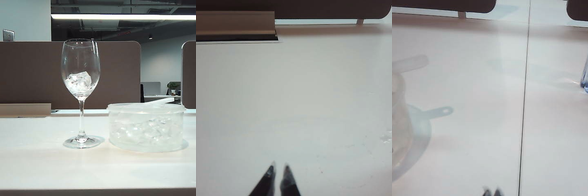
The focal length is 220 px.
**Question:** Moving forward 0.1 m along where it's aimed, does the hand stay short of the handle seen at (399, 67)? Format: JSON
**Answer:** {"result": true}

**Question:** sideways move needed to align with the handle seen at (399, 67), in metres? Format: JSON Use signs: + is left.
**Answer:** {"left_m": 0.208}

